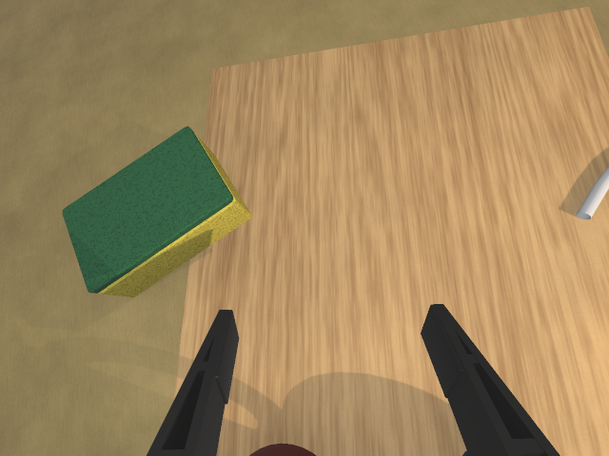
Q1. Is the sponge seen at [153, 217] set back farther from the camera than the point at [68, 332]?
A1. no

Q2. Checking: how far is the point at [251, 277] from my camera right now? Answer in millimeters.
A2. Depth: 203 millimeters.

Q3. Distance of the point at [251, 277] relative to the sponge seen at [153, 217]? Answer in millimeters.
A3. Somewhere around 72 millimeters.

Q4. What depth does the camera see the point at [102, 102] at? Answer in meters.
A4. 0.283 meters.

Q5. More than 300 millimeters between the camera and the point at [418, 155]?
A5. no

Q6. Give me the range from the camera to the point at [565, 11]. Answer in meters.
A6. Looks like 0.217 meters.

